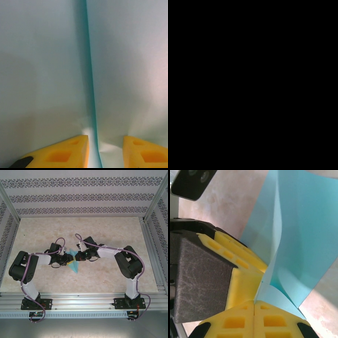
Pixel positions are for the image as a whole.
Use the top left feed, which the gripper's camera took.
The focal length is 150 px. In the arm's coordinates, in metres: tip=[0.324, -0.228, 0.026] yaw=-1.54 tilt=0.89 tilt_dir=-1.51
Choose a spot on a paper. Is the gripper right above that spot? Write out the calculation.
Paper: at (136, 73)
Going straight down, the gripper lands at: (101, 139)
Offset right in the picture ≈ 0.018 m
Offset up in the picture ≈ 0.043 m
Picture right, in the arm's axes = (cos(yaw), sin(yaw)) = (cos(-1.54), sin(-1.54)) = (0.031, -1.000)
Picture up, in the arm's axes = (-sin(yaw), cos(yaw)) = (1.000, 0.031)
Move = offset right × picture right + offset up × picture up = 0.018 × (0.031, -1.000) + 0.043 × (1.000, 0.031) = (0.044, -0.017) m
Goal = tip + move = (0.324, -0.228) + (0.044, -0.017) = (0.368, -0.245) m
Distance to move = √(0.044² + (-0.017)²) = 0.047 m
Lined up (within 0.02 m)? 0.047 ≥ 0.02, so no
